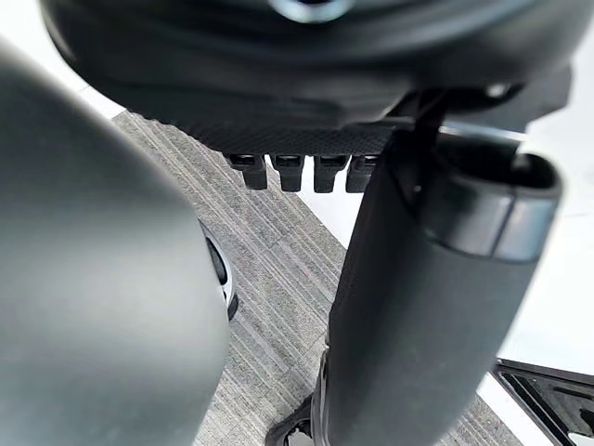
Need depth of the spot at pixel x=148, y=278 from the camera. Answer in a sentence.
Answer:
The camera is separated from the spot at pixel x=148, y=278 by 8.3 cm.
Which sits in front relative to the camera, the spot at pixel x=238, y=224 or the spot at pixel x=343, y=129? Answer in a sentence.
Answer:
Comparing the spot at pixel x=238, y=224 with the spot at pixel x=343, y=129, the nearer to the camera is the spot at pixel x=343, y=129.
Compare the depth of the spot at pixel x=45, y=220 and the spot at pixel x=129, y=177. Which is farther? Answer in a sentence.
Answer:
Of the spot at pixel x=45, y=220 and the spot at pixel x=129, y=177, the camera is farther from the spot at pixel x=129, y=177.
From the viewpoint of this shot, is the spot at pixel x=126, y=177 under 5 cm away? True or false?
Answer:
false
